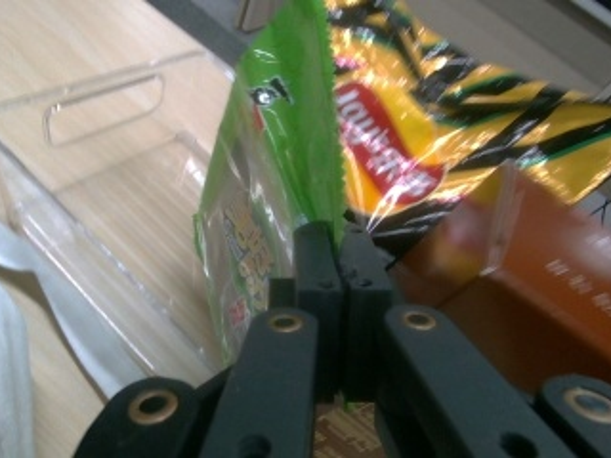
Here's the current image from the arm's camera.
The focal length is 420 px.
Which one is more in the foreground, the brown box at (573,277) or the spot at (180,262)?
The brown box at (573,277)
How much is the distance from the yellow chip bag at (459,115) to the brown box at (573,277)?
106 millimetres
Depth comparison between the spot at (455,273) and the yellow chip bag at (459,115): which is farther?
The yellow chip bag at (459,115)
How much farther into the scene does the spot at (157,23) lie than the spot at (189,128)?
68 millimetres
Now determine: the spot at (400,41) or the spot at (600,159), which is farther from the camera?
The spot at (400,41)
The spot at (189,128) and the spot at (455,273): distance?
307 millimetres
Looking at this photo, what's the depth of the spot at (0,394)?
144 millimetres
